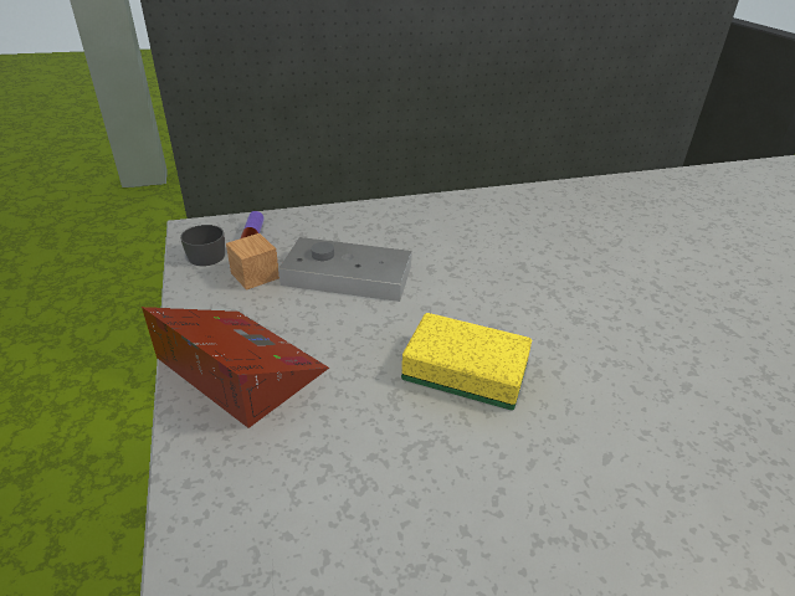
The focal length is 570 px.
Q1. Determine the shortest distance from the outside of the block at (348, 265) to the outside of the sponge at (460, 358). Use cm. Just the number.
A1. 5.8

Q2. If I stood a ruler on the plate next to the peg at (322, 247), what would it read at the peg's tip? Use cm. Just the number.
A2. 0.9

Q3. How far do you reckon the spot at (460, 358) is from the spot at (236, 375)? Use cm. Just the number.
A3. 17.5

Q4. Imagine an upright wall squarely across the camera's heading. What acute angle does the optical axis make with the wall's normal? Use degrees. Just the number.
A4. 36

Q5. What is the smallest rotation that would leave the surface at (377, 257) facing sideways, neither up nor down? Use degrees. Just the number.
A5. 89

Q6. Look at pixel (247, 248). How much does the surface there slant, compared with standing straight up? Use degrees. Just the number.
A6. 89

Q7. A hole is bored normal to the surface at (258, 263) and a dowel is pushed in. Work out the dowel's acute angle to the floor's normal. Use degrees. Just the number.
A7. 90

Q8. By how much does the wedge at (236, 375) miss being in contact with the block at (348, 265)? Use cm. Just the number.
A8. 5.6

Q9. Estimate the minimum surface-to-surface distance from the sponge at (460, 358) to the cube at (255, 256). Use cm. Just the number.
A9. 17.3

